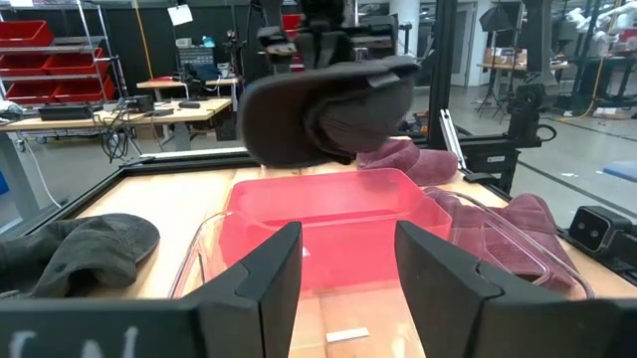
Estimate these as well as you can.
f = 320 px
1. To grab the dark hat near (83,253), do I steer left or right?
left
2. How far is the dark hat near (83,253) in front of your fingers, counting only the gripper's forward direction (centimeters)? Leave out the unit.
18.1
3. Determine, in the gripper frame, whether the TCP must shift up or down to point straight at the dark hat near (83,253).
down
